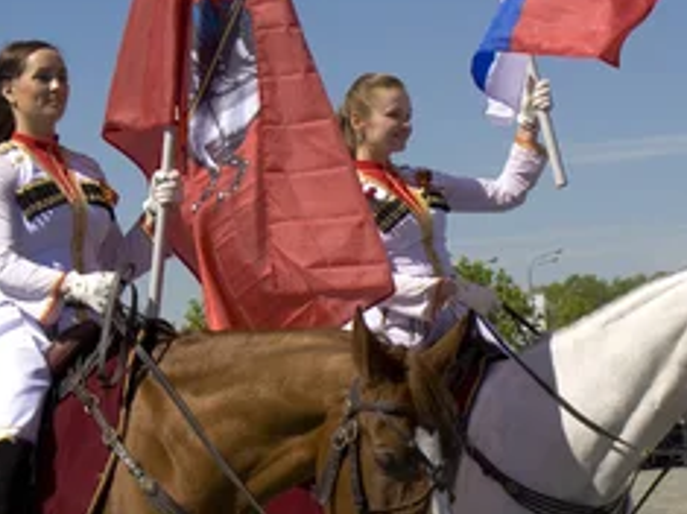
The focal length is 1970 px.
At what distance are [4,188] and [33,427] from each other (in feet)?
2.94

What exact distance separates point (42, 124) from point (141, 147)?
0.45 m

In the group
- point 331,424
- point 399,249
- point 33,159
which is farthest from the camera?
point 399,249

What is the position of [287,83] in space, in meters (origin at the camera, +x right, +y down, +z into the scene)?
(-0.21, -0.65, 7.38)

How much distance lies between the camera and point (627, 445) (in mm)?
7265

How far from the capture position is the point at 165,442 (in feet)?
20.2

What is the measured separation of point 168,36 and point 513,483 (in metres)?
2.06

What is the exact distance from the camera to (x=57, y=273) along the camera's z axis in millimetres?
6687

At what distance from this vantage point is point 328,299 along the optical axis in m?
7.40

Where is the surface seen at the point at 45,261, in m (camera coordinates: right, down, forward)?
(-1.06, 0.01, 7.00)

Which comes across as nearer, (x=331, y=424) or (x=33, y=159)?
(x=331, y=424)

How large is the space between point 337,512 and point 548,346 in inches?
83.5

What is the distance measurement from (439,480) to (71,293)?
5.34ft

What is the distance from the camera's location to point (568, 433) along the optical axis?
24.0ft

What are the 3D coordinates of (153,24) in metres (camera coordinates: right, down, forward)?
(-0.71, -0.87, 7.35)

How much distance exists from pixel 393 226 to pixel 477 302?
0.53 meters

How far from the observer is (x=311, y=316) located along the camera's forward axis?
7512 mm

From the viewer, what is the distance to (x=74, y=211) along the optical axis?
695 centimetres

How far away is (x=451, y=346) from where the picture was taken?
5784 millimetres

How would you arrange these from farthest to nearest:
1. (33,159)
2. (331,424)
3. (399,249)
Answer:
(399,249), (33,159), (331,424)

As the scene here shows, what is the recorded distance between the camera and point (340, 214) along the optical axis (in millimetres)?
7316

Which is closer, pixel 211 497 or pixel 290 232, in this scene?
pixel 211 497

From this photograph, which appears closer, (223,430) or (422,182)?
(223,430)
